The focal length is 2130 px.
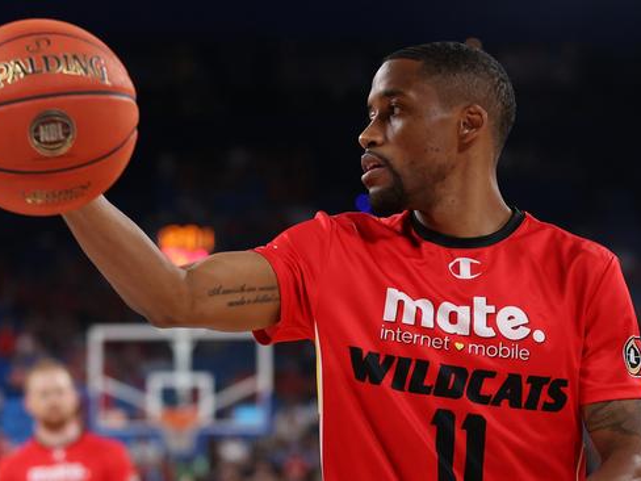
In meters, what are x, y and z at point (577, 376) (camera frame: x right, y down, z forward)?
(0.60, 0.32, 4.94)

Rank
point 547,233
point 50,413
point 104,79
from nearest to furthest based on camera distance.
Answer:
point 104,79 → point 547,233 → point 50,413

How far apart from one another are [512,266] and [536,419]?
1.46 feet

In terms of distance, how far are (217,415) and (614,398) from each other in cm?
2421

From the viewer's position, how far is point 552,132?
39614mm

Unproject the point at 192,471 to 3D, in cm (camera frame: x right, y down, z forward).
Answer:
(-155, 280, 2583)

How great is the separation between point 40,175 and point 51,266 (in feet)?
110

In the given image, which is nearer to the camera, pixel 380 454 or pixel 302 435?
pixel 380 454

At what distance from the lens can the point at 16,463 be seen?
12.7 metres

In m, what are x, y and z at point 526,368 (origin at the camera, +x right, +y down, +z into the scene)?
(0.47, 0.29, 4.88)

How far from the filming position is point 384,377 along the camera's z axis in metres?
4.87

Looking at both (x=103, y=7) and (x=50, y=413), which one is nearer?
(x=50, y=413)

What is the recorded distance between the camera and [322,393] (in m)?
4.96

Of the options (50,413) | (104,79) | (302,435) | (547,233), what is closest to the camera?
(104,79)

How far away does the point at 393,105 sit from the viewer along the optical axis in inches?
198

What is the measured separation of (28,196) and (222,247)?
33711mm

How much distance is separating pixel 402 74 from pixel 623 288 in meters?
0.73

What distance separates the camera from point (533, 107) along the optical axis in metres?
39.9

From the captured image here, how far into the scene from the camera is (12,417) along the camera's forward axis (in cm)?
2871

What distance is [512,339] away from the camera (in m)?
4.91

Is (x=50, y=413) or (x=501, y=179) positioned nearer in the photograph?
(x=50, y=413)

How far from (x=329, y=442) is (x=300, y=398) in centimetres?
2660

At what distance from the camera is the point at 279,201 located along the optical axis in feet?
135
